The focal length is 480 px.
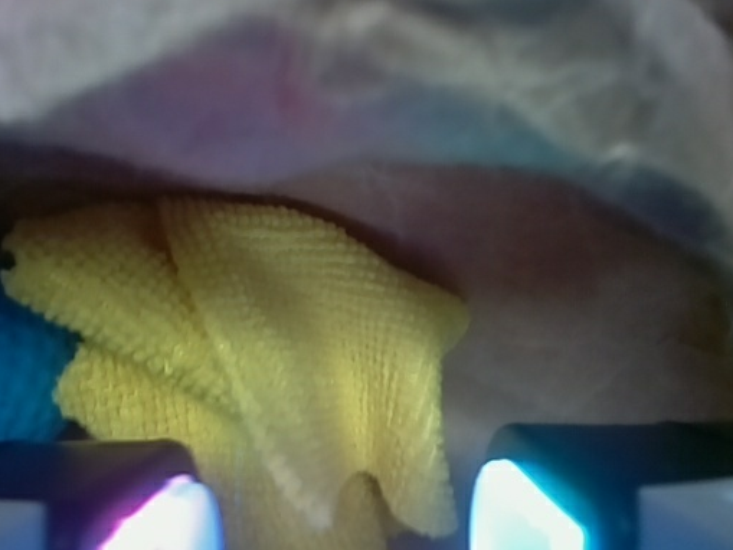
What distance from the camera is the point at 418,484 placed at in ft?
0.259

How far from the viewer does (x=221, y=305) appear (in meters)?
0.069

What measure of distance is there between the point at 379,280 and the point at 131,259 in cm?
4.0

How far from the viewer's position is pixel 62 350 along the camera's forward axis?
0.078 meters

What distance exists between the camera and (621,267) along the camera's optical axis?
81mm

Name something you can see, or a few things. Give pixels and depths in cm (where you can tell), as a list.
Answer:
- yellow cloth (267, 385): 6.5 cm
- bag wall (353, 82)

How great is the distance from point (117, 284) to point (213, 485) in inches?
1.56

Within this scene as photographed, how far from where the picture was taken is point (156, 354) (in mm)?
67

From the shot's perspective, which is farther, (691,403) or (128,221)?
(691,403)

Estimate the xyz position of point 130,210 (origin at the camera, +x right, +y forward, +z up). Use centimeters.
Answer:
(-3.9, 7.5, 1.1)

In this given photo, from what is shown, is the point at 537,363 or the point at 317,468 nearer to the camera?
the point at 317,468

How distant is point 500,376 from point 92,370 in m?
0.083

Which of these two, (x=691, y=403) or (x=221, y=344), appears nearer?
(x=221, y=344)

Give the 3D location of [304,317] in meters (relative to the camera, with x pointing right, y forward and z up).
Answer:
(-0.010, 0.079, -0.007)

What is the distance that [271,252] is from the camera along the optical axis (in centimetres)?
7.8

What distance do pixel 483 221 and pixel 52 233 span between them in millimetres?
66

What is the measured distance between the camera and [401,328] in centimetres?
8.1

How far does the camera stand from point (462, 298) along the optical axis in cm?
9.6
